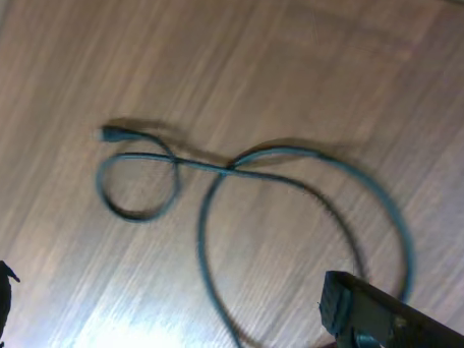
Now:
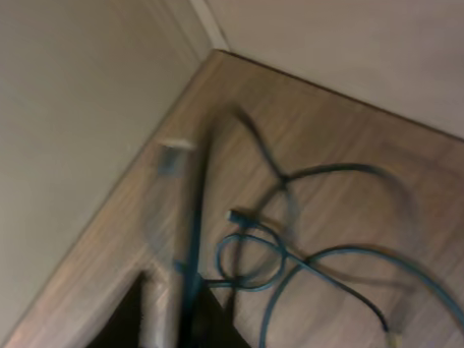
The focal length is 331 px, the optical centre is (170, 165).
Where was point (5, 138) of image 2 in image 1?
out of view
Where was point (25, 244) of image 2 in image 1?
out of view
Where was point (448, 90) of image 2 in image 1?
out of view
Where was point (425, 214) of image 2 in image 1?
[349, 96]
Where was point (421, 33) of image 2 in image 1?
out of view
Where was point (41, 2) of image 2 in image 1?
out of view
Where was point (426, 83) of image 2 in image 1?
out of view
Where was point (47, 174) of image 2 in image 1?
out of view
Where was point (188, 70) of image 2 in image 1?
out of view
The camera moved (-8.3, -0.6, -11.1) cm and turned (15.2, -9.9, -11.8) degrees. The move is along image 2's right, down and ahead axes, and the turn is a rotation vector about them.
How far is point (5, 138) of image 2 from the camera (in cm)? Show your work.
In image 1: out of view, so can't triangulate
Estimated depth ≈ 38.0 cm
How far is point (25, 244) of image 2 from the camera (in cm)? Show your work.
In image 1: out of view, so can't triangulate
Estimated depth ≈ 47.9 cm
